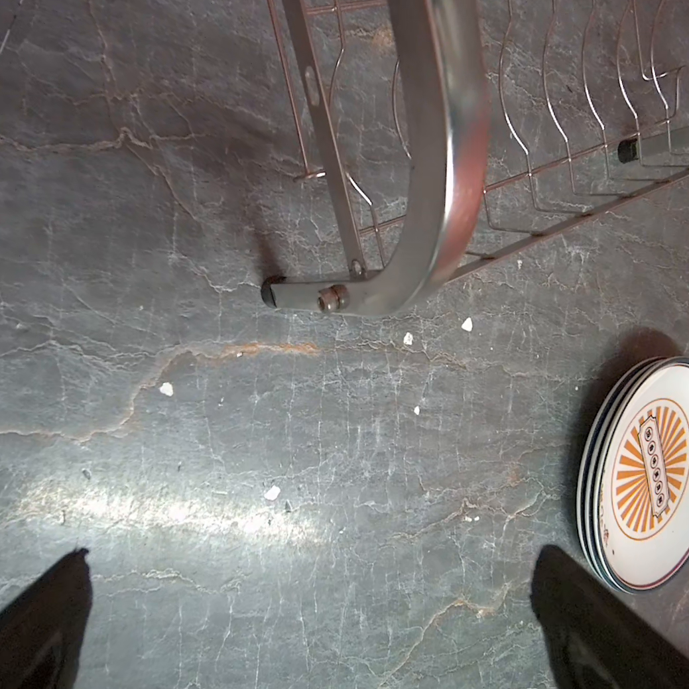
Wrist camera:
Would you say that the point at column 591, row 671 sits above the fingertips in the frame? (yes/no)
No.
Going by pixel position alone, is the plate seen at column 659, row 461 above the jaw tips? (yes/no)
Yes.
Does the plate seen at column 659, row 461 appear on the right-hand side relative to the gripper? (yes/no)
yes
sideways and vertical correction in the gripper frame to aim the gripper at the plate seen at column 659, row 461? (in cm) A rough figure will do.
The sideways and vertical offset from the gripper's axis to the plate seen at column 659, row 461 is 30 centimeters to the right and 18 centimeters down.
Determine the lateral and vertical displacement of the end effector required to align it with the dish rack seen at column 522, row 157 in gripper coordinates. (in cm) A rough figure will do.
Shift 15 centimeters to the right and 4 centimeters up.
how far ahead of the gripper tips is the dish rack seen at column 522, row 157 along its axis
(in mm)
The dish rack seen at column 522, row 157 is 255 millimeters ahead.
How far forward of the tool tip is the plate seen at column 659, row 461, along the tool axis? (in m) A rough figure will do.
0.22 meters from the fingertips.
